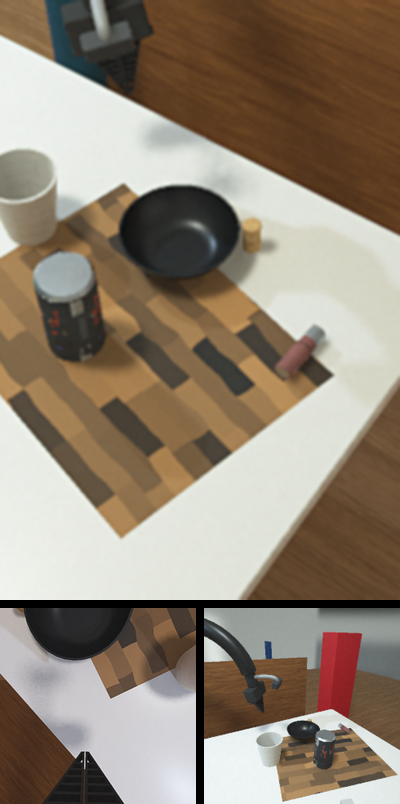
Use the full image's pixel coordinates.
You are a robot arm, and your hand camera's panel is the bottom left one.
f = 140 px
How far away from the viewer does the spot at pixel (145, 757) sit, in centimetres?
Approximately 25.3 cm
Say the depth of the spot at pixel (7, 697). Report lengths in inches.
Approximately 28.7 in
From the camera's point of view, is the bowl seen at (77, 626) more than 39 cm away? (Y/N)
N
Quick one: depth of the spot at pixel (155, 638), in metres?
Approximately 0.218 m
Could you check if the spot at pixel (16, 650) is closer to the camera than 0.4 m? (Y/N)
Y
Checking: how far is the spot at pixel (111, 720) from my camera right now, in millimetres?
Approximately 246 mm
